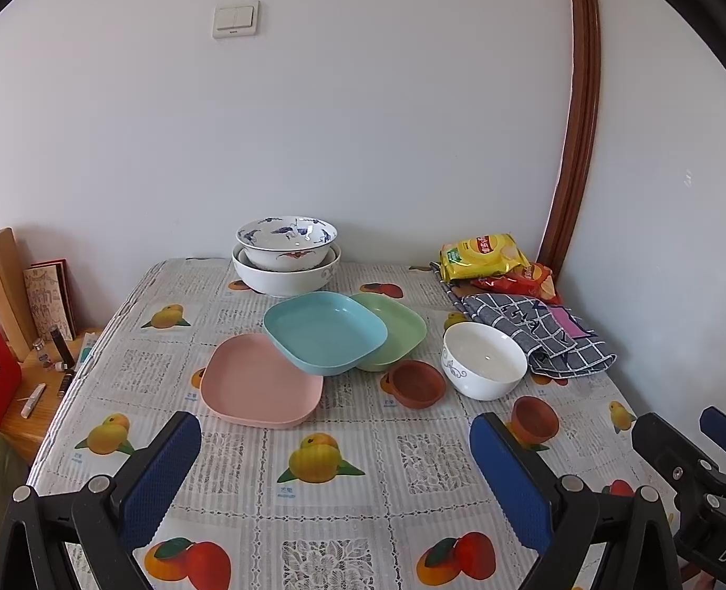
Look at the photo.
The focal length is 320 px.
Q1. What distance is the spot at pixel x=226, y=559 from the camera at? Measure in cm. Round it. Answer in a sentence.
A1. The estimated depth of the spot at pixel x=226, y=559 from the camera is 19 centimetres.

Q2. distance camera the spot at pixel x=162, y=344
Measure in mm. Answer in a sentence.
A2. Measured from the camera, the spot at pixel x=162, y=344 is 403 millimetres away.

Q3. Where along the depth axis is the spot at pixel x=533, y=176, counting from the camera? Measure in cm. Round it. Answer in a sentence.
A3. The range from the camera to the spot at pixel x=533, y=176 is 70 centimetres.

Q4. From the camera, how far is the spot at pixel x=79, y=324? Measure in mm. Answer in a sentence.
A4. The spot at pixel x=79, y=324 has a depth from the camera of 639 millimetres.

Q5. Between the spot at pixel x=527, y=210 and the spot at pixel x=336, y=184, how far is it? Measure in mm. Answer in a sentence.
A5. In the real scene, the spot at pixel x=336, y=184 and the spot at pixel x=527, y=210 are separated by 490 millimetres, point to point.

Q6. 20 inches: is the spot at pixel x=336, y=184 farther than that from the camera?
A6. yes

